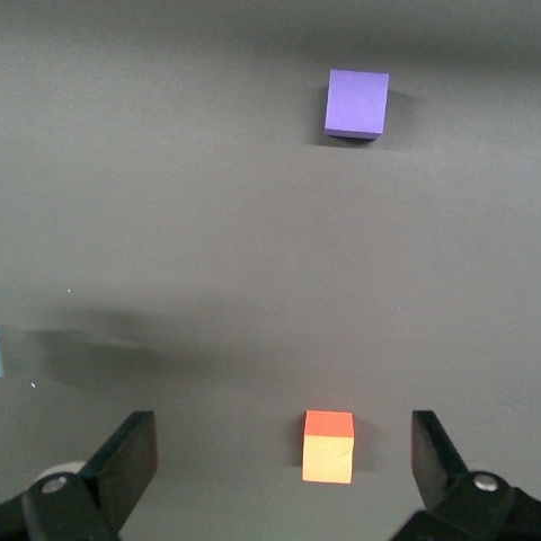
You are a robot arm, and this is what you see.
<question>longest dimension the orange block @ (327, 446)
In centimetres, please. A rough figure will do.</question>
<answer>Around 9cm.</answer>
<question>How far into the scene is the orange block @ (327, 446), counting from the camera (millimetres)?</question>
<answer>Around 534mm.</answer>
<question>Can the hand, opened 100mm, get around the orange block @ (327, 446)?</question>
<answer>Yes.</answer>
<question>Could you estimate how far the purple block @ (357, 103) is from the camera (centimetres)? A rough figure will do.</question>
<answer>Around 46cm.</answer>
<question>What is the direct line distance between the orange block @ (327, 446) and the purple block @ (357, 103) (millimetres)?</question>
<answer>Around 401mm.</answer>
